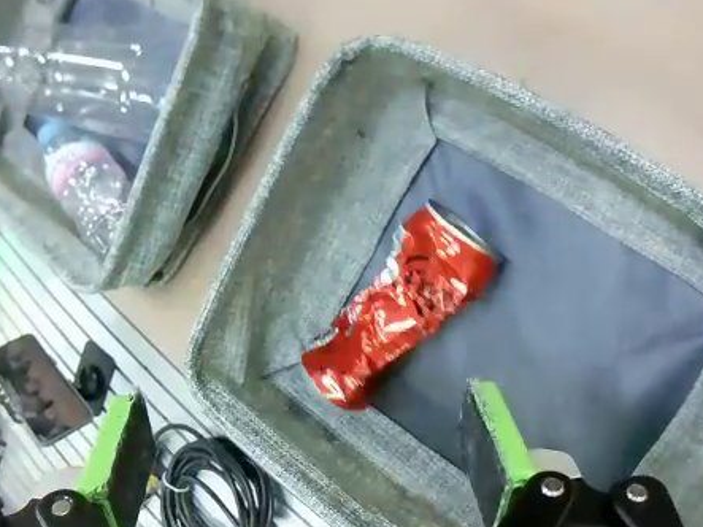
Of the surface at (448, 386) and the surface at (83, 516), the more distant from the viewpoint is the surface at (448, 386).
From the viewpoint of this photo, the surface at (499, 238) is 0.318 m away.
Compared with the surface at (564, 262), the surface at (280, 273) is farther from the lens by 0.049 m.
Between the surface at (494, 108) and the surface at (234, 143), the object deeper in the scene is the surface at (234, 143).
